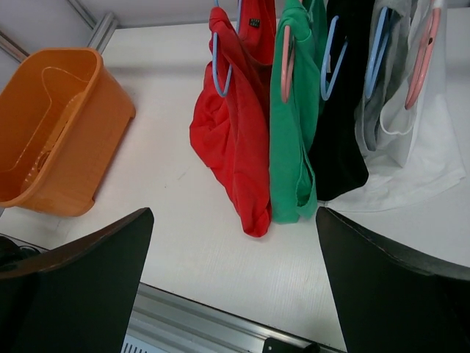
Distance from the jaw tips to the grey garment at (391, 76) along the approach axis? 20.8 centimetres.
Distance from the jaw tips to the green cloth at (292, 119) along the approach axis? 17.7 centimetres.
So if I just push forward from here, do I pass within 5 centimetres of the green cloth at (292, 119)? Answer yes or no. no
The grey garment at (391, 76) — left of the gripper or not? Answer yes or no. no
